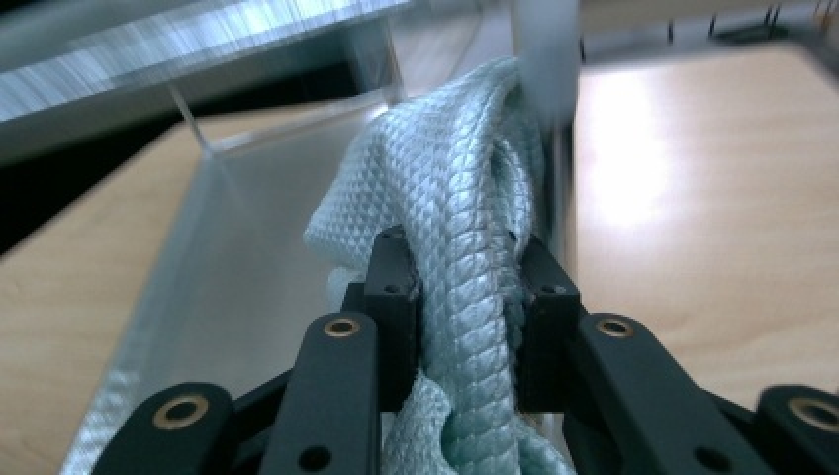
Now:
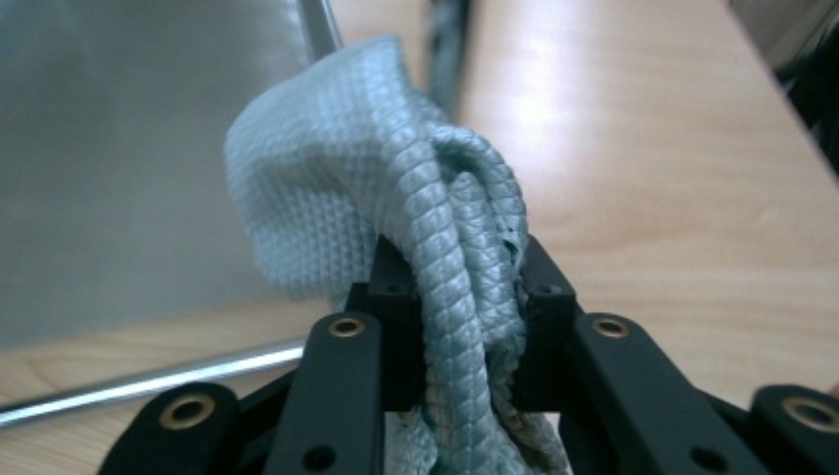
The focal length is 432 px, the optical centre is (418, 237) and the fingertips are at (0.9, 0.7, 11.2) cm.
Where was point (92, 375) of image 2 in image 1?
out of view
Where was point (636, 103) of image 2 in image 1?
[738, 186]
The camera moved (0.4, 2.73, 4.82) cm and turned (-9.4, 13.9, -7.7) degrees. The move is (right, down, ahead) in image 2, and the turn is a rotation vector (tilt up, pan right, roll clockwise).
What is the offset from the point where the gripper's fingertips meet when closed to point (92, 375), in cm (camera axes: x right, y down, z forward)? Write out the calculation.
Match in image 1: out of view, so can't triangulate
Estimated depth ≈ 15.6 cm
Right of the camera = (x - centre x) × depth / focal length = (92 - 418) × 15.6 / 432 = -11.8 cm
Down from the camera = (y - centre y) × depth / focal length = (375 - 237) × 15.6 / 432 = 5.0 cm
Offset = (right, down, depth) - fingertips = (-11.8, 5.0, 15.6) - (0.9, 0.7, 11.2) = (-12.7, 4.3, 4.4) cm
Would closing now pinch that exact spot? no
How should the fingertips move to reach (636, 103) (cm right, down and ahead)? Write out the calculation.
Match in image 1: (738, 186)
Lens distortion: small
Corrected for the turn = (738, 186) rotated by (9.4, -13.9, 7.7) degrees = (611, 157)
Parallax in y = 157 - 103 = 54 px
Pixels from centre = 157 - 237 = -80 px
Depth = (focal length × move down - pixels from centre × move ahead) / parallax = (432 × 2.73 - (-80) × 4.82) / 54 = (1179.36 - (-385.6)) / 54 = 1564.96 / 54 = 29.0 cm
Right of the camera = (x - centre x) × depth / focal length = (636 - 418) × 29.0 / 432 = 14.6 cm
Down from the camera = (y - centre y) × depth / focal length = (103 - 237) × 29.0 / 432 = -9.0 cm
Offset = (right, down, depth) - fingertips = (14.6, -9.0, 29.0) - (0.9, 0.7, 11.2) = (13.7, -9.7, 17.8) cm
Would closing now pinch that exact spot? no
